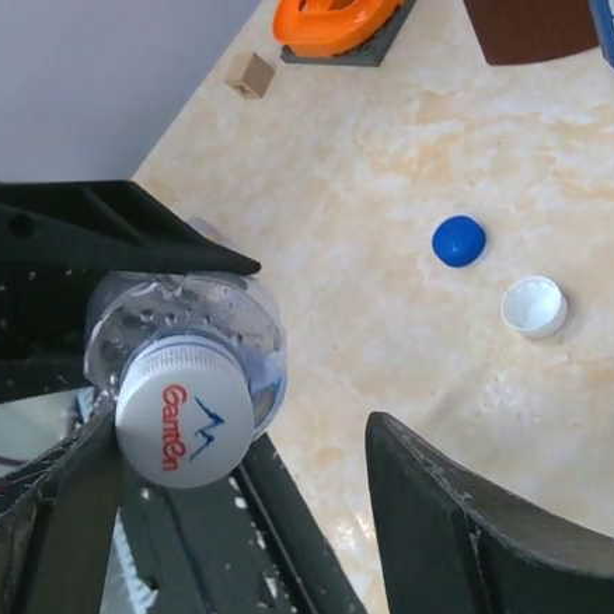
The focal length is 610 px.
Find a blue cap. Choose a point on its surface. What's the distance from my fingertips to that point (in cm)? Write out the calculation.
Where the fingertips would meet: pixel (246, 424), depth ~ 14.9 cm
Blue cap: pixel (460, 243), depth ~ 36.0 cm
Ahead = object depth - fingertip depth = 36.0 - 14.9 = 21.1 cm
Right of the fingertips ~ 12.2 cm
Down from the fingertips ~ -7.8 cm
Straight-line distance = sqrt(ahead**2 + right**2 + down**2) = sqrt(21.1**2 + 12.2**2 + (-7.8)**2) = 25.6 cm
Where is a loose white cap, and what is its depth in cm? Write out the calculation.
Position in the image: (531, 307)
Opposite edges: (501, 307), (567, 307)
Span in pixels = 567 - 501 = 66 px
True span ~ 3.3 cm
Depth = focal length * true span / span in pixels = 610 * 3.3 / 66 = 30.5 cm
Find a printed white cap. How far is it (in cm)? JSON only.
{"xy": [184, 415], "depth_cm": 13.6}
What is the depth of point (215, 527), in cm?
42.9
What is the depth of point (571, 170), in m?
0.34
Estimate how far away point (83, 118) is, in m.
0.71
